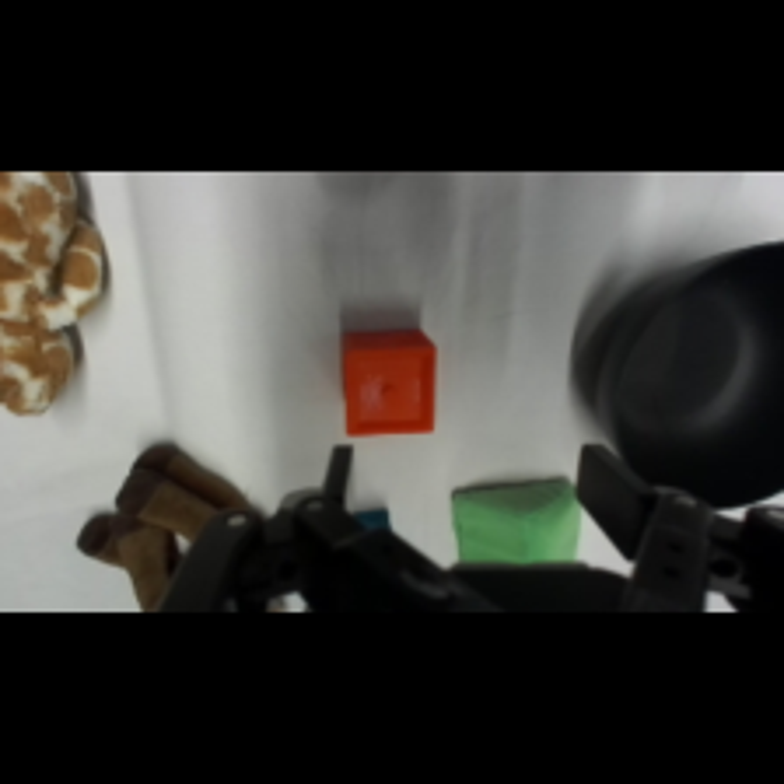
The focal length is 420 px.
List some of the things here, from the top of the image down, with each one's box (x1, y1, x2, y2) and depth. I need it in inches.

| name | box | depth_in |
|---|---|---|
| giraffe plush toy | [0, 172, 105, 416] | 9.3 |
| black bowl | [592, 245, 784, 508] | 12.5 |
| red cube | [343, 329, 438, 438] | 10.0 |
| brown plush toy | [77, 444, 248, 612] | 10.7 |
| green block | [452, 480, 581, 564] | 12.3 |

